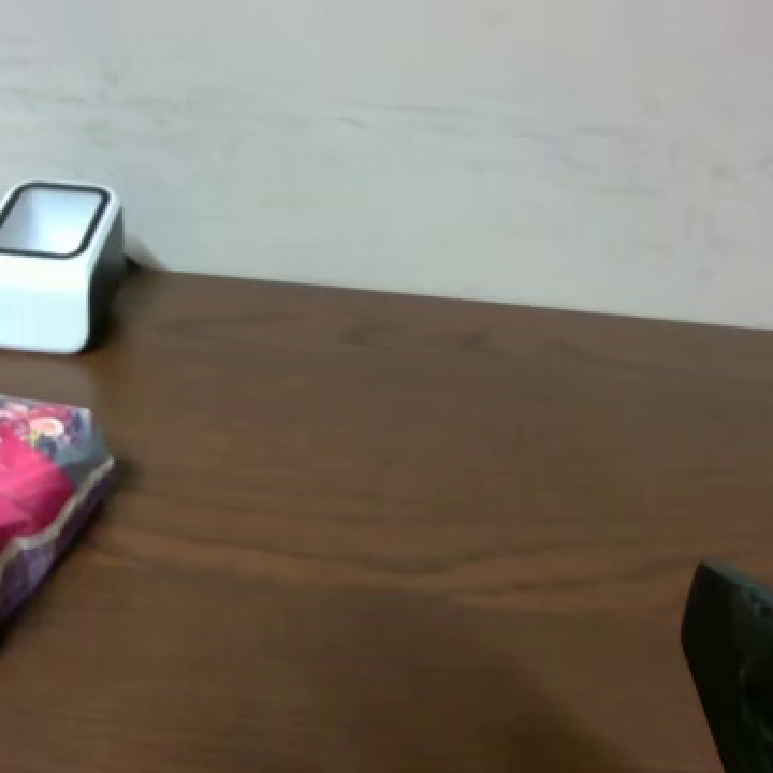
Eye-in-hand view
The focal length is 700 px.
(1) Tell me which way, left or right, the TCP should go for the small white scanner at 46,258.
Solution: left
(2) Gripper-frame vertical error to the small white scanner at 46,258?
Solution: 4.5 centimetres down
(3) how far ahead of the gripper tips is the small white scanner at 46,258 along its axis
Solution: 38.2 centimetres
